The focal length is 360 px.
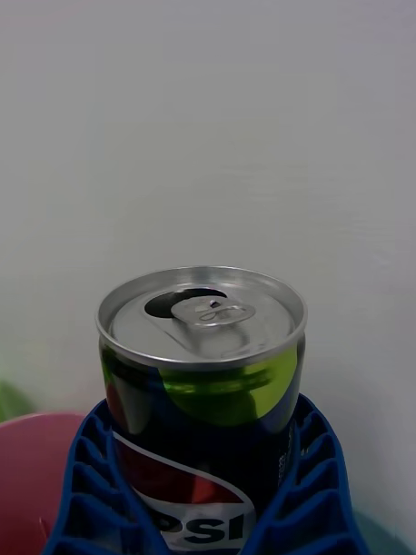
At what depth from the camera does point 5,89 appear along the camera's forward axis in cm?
24.4

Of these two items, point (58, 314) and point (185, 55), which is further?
point (58, 314)

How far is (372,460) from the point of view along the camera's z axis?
19.6cm

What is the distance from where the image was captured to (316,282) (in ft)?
0.596

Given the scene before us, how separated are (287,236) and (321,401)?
95mm

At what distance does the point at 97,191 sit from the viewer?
0.759 feet

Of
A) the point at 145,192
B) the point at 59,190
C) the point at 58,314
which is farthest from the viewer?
the point at 58,314

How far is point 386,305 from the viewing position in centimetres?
16.9

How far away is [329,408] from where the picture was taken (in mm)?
199

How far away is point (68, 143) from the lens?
0.232 metres

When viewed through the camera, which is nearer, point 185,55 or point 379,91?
point 379,91

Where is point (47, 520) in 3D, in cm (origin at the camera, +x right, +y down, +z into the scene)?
(-14.4, 21.8, 31.3)

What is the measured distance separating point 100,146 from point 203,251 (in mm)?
93

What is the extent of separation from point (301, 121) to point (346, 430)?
0.539 ft

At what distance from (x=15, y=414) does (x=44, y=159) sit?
10.84 inches

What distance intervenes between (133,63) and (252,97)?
0.245 ft

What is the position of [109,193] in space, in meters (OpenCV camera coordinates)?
(-0.063, -0.053, 0.227)

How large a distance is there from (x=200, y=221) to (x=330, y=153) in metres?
0.076

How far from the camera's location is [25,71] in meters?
0.232

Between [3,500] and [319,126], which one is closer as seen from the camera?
[319,126]

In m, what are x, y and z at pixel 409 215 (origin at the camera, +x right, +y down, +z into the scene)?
(0.087, -0.027, 0.155)

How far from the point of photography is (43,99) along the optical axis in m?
0.231

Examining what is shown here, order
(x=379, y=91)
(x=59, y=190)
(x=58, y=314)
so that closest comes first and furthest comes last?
(x=379, y=91) → (x=59, y=190) → (x=58, y=314)
